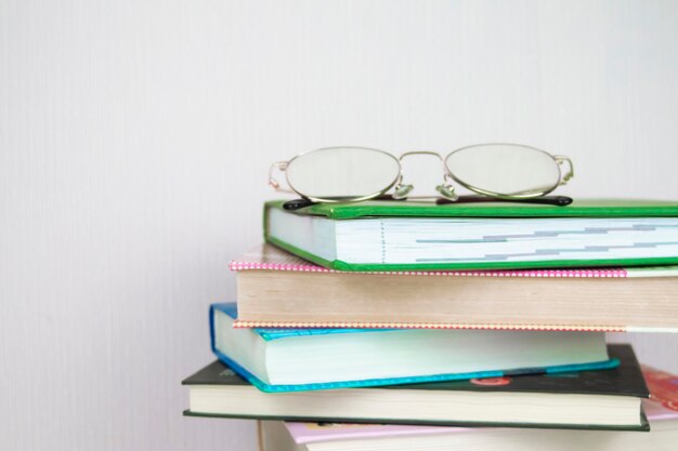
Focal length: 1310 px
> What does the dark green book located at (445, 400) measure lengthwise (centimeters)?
19.2 centimeters
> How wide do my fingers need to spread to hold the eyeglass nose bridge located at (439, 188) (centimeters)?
2.3 centimeters
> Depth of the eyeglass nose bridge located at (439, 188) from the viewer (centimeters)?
59.3 centimeters
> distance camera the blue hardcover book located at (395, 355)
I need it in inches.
21.9 inches
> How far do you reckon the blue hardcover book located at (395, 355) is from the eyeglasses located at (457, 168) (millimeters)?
96 millimeters
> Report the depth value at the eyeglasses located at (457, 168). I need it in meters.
0.596 meters
